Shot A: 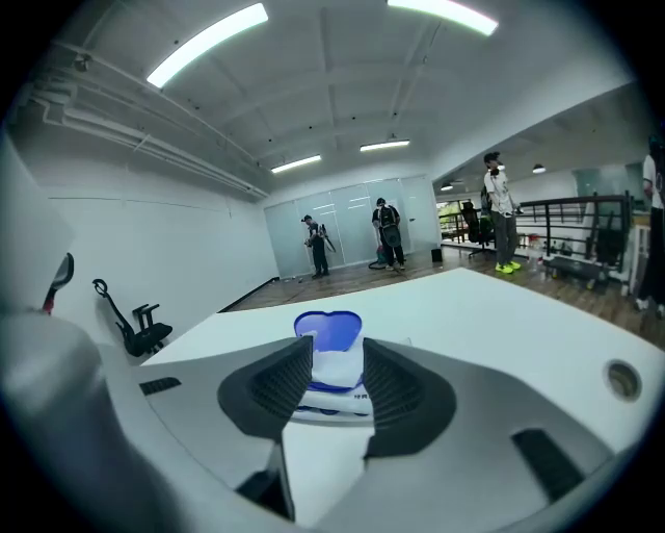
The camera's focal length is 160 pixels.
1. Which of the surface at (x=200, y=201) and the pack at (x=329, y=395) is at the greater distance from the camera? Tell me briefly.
The surface at (x=200, y=201), I'd say.
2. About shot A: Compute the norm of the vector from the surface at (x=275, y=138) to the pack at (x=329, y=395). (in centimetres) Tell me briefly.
Roughly 450 cm.
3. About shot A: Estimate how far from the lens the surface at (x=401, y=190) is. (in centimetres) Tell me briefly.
412 cm, roughly.
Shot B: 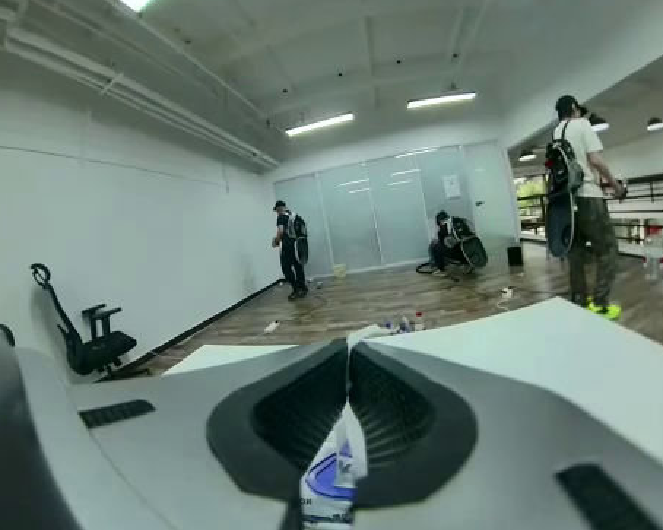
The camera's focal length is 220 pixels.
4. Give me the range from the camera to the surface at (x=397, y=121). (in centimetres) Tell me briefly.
About 385 cm.
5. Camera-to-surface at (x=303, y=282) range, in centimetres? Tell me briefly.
362 cm.
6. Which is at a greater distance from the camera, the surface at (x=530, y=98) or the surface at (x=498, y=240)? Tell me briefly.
The surface at (x=498, y=240).
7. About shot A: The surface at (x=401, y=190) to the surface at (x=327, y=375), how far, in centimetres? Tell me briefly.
It comes to 494 cm.
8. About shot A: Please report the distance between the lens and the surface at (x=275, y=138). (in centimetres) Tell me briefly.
It's 305 cm away.
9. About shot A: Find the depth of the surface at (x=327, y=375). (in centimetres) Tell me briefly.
15 cm or so.
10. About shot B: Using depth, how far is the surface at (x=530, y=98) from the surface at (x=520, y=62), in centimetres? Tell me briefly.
That's roughly 68 cm.
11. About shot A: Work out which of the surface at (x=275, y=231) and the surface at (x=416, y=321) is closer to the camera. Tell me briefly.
The surface at (x=416, y=321), I think.
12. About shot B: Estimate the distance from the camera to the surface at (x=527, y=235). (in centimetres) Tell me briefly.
Approximately 363 cm.
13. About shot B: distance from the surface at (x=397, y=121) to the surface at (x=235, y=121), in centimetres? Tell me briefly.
Around 326 cm.
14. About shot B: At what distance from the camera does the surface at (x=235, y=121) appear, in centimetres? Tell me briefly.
Approximately 350 cm.
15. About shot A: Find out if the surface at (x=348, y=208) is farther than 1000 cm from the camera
No.
